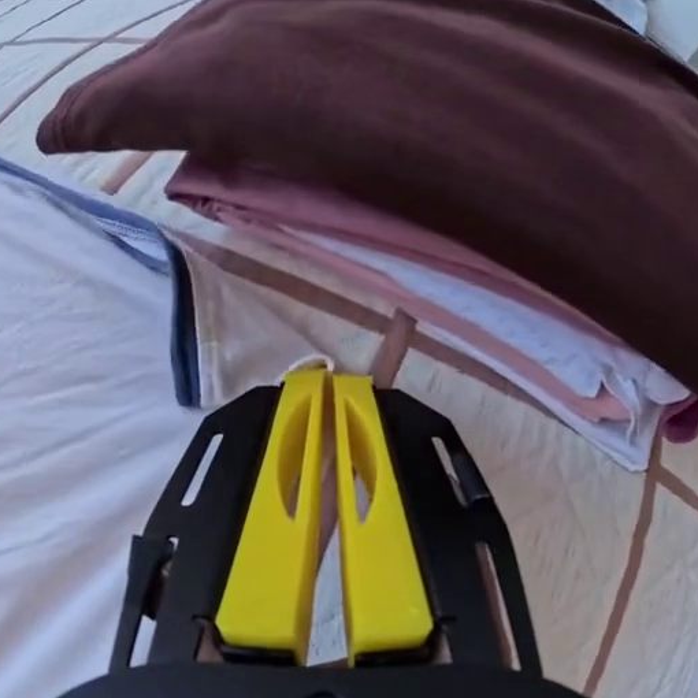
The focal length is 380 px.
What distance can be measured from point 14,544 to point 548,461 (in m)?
0.26

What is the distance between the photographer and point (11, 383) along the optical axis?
0.14 m

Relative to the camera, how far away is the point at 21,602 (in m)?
0.10

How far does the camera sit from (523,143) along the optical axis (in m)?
0.10

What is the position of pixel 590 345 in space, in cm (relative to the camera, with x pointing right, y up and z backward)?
(10.6, 0.6, -15.2)

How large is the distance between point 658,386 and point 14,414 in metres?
0.31

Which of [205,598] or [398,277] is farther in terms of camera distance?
[398,277]

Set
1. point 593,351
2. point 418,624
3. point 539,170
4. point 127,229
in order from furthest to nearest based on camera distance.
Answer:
point 127,229 > point 593,351 > point 539,170 > point 418,624

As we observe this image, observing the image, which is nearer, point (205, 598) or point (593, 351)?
point (205, 598)

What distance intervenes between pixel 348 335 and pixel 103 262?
0.444 ft

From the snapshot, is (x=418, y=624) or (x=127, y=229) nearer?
(x=418, y=624)

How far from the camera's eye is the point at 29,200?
0.19 m

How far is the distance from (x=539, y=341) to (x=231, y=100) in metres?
0.15

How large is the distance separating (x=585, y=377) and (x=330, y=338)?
4.78 inches

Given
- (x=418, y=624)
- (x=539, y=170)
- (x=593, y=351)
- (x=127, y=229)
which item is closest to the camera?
(x=418, y=624)

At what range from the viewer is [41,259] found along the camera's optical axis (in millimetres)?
174

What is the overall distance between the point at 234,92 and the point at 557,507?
0.731 ft

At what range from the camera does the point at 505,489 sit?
0.17 m

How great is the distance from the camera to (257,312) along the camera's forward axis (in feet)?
0.60

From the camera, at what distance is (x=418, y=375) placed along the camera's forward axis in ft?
0.61

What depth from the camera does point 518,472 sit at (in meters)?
0.17

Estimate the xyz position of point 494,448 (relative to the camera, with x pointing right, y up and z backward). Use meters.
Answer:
(0.073, -0.047, -0.178)

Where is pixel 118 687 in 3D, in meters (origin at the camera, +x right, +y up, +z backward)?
(-0.034, -0.047, -0.034)
